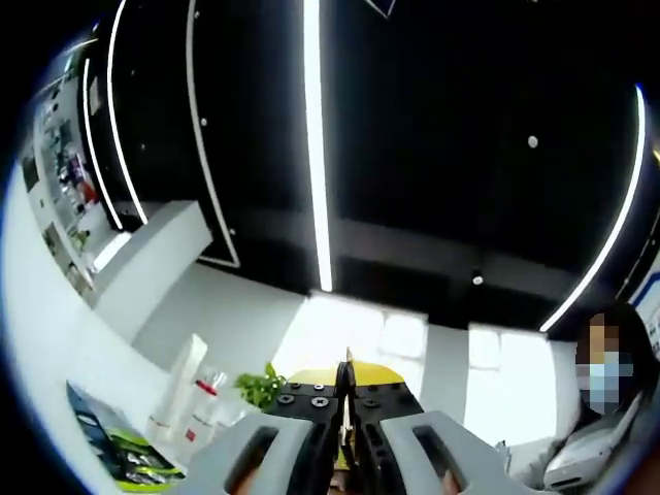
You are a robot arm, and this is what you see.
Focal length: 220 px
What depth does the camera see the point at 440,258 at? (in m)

around 2.22 m

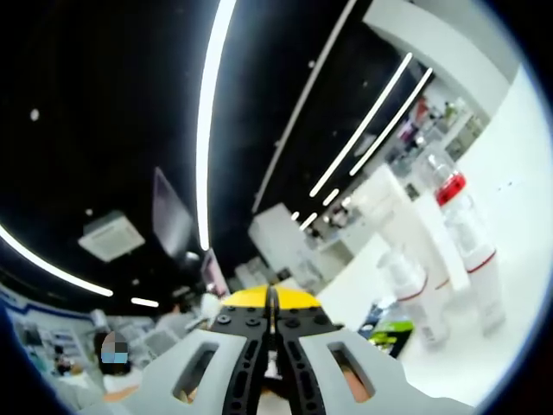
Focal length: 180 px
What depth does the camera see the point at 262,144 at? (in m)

around 3.18 m

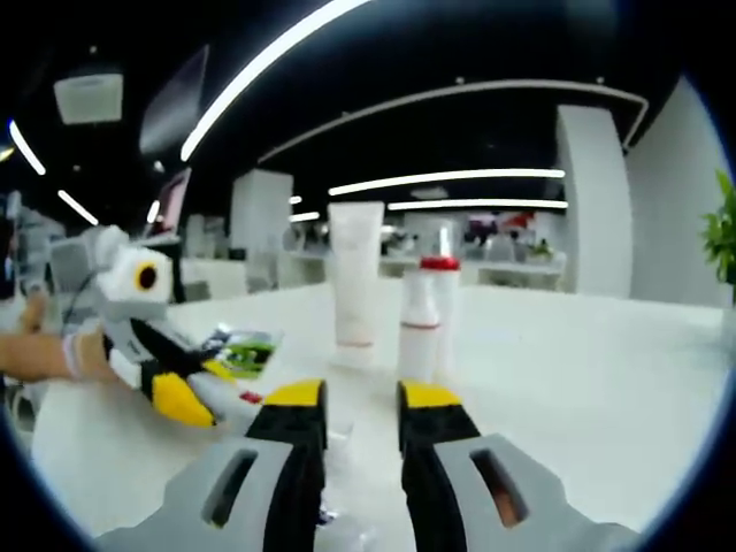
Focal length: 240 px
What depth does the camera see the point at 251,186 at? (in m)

around 4.01 m

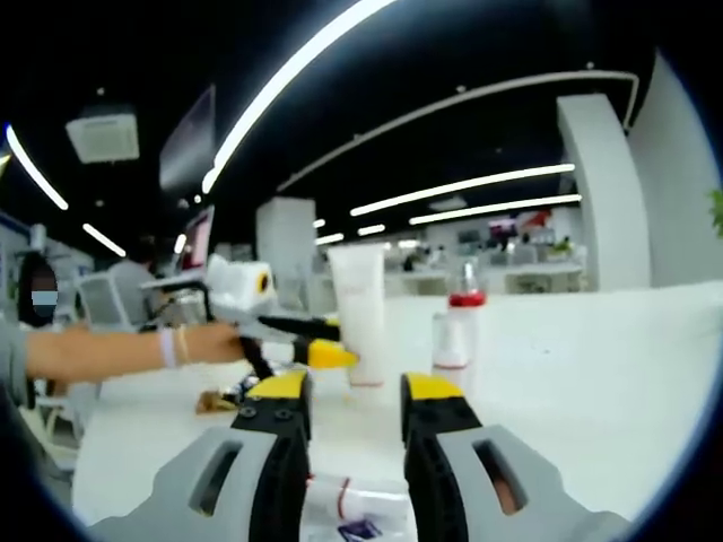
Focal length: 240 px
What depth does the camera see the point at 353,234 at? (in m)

around 5.44 m

